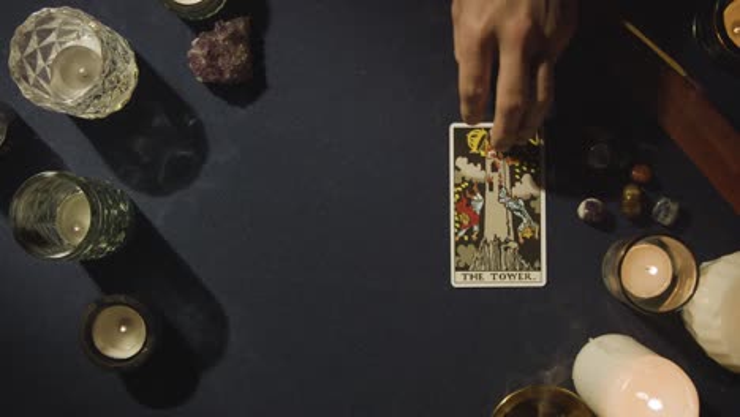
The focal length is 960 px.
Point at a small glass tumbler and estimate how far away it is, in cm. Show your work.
Location: (71, 63)
Opposite edges: (13, 37), (132, 90)
Apparent size = √((132 − 13)² + (90 − 37)²) = 130 px
Actual size ≈ 9.1 cm
Depth = focal length × actual size / apparent size = 960 × 9.1 / 130 = 67.2 cm
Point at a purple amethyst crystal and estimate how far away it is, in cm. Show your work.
Location: (223, 52)
Opposite edges: (198, 79), (250, 22)
Apparent size = √((250 − 198)² + (79 − 22)²) = 77 px
Actual size ≈ 5.5 cm
Depth = focal length × actual size / apparent size = 960 × 5.5 / 77 = 68.6 cm
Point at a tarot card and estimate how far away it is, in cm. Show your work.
Location: (495, 210)
Opposite edges: (486, 123), (505, 286)
Apparent size = √((505 − 486)² + (286 − 123)²) = 164 px
Actual size ≈ 11.8 cm
Depth = focal length × actual size / apparent size = 960 × 11.8 / 164 = 69.1 cm
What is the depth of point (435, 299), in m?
0.692
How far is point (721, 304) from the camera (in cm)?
64.7
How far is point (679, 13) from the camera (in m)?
0.702
